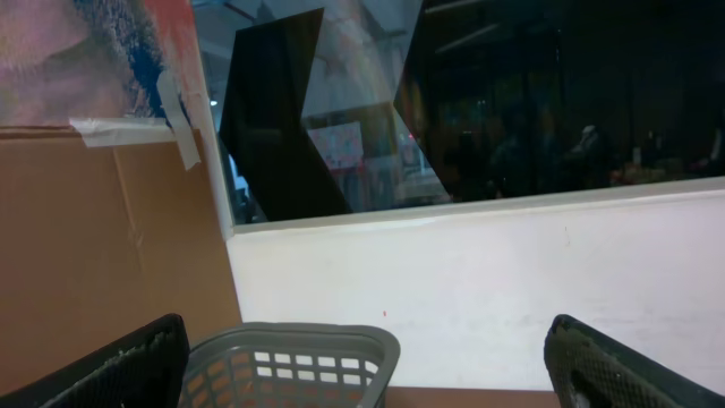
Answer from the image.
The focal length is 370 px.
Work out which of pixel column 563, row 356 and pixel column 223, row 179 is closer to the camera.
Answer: pixel column 563, row 356
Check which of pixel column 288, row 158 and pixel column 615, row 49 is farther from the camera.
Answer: pixel column 288, row 158
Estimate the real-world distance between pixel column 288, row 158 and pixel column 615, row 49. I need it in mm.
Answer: 647 mm
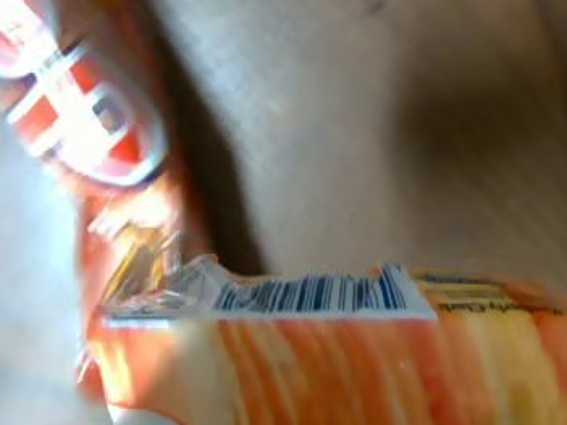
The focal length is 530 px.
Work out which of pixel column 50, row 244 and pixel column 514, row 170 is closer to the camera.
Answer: pixel column 514, row 170
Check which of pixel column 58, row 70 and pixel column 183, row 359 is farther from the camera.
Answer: pixel column 58, row 70
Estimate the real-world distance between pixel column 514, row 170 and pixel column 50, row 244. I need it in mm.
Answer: 147 mm
